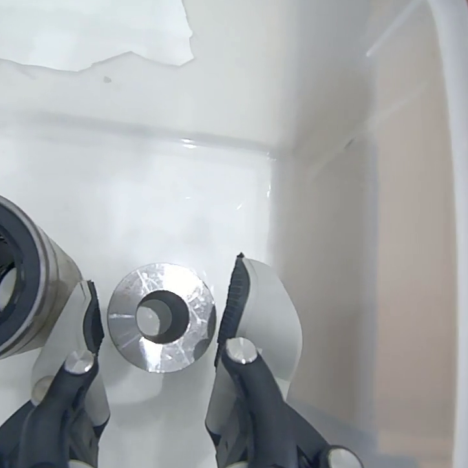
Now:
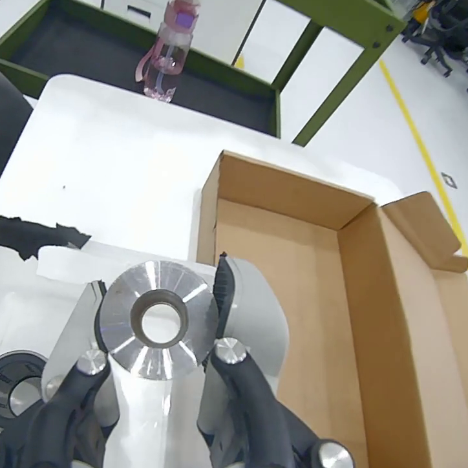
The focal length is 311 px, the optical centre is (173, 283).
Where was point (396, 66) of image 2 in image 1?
out of view
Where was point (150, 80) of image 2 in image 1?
out of view
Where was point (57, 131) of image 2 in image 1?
out of view
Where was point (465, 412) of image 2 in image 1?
out of view
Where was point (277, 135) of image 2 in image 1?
out of view
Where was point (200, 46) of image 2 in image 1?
out of view
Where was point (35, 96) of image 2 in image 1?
out of view
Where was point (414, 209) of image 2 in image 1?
out of view
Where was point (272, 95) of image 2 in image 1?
out of view
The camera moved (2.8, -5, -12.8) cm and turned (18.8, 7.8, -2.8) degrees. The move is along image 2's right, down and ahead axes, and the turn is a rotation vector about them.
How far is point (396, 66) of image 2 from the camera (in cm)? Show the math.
Match in image 1: out of view, so can't triangulate
Estimated depth ≈ 252.4 cm
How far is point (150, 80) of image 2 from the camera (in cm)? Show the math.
Match in image 1: out of view, so can't triangulate
Estimated depth ≈ 72.6 cm
